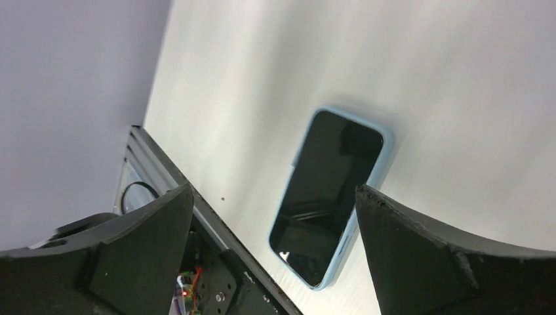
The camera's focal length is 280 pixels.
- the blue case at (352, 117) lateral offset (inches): right 2.4
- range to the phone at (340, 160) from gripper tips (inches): 3.9
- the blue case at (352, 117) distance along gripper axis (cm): 8.6
